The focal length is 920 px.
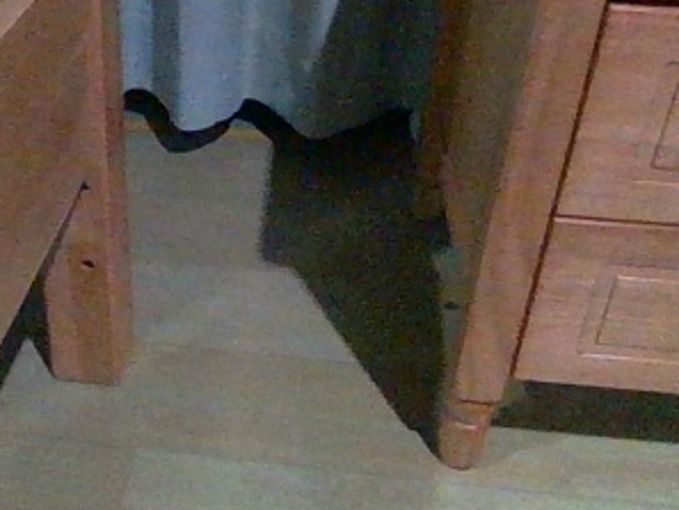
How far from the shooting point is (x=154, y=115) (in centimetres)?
111.8

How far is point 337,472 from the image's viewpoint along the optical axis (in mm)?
711

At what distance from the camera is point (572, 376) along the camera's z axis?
0.661m

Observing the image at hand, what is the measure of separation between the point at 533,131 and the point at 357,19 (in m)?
0.502

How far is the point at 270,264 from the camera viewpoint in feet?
2.960

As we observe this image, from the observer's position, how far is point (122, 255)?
69.0 cm

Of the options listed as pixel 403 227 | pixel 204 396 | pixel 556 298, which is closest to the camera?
pixel 556 298

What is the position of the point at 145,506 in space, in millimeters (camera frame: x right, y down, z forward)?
(-142, 182, 669)

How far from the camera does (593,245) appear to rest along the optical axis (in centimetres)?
58.3

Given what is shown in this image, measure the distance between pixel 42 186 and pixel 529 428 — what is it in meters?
0.440

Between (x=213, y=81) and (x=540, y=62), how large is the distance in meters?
0.581

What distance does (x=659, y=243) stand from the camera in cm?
58.4

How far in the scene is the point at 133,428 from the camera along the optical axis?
72.3 cm

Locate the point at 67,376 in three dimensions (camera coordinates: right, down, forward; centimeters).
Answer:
(-22.4, 10.0, 74.1)

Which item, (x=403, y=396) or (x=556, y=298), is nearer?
(x=556, y=298)

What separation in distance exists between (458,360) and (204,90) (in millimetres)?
498

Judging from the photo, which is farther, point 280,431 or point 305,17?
point 305,17

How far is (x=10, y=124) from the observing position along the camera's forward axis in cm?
43.9

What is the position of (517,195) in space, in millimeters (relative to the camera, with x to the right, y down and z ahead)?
(103, -36, 548)

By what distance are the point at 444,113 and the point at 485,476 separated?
13.10 inches

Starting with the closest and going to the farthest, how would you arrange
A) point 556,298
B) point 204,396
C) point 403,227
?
point 556,298 → point 204,396 → point 403,227

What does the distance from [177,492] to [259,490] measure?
0.061 metres

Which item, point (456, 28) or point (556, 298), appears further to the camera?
point (456, 28)
